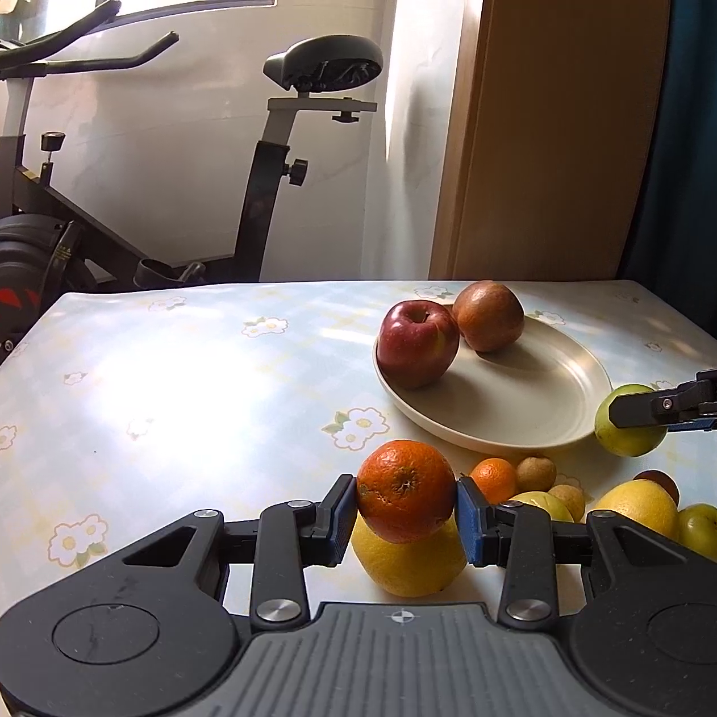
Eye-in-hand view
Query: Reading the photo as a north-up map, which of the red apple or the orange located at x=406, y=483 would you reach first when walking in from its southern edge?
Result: the orange
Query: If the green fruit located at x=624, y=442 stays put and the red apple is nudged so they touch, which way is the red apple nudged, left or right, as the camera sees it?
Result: right
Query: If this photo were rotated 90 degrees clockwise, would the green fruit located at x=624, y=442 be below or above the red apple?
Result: below
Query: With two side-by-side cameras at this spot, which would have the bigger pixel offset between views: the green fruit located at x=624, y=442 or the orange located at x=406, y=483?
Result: the orange
